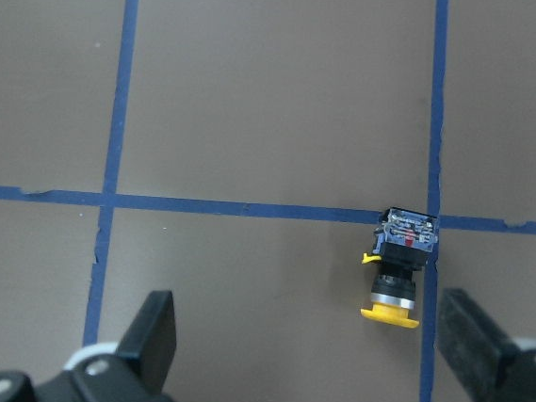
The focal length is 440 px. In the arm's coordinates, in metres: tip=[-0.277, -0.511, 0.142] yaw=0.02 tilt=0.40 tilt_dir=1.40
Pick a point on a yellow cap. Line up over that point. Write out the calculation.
Yellow cap: at (383, 313)
Going straight down, the gripper lands at: (277, 291)
Gap right in the image ≈ 0.069 m
Gap up in the image ≈ -0.013 m
Image right, in the arm's axes = (cos(yaw), sin(yaw)) = (cos(0.02), sin(0.02)) = (1.000, 0.020)
Image up, in the arm's axes = (-sin(yaw), cos(yaw)) = (-0.020, 1.000)
Move = gap right × image right + gap up × image up = 0.069 × (1.000, 0.020) + (-0.013) × (-0.020, 1.000) = (0.069, -0.012) m
Goal = tip + move = (-0.277, -0.511) + (0.069, -0.012) = (-0.208, -0.523) m
Distance to move = √(0.069² + (-0.012)²) = 0.070 m
Lined up before moving (within 0.02 m)? 0.070 ≥ 0.02, so no
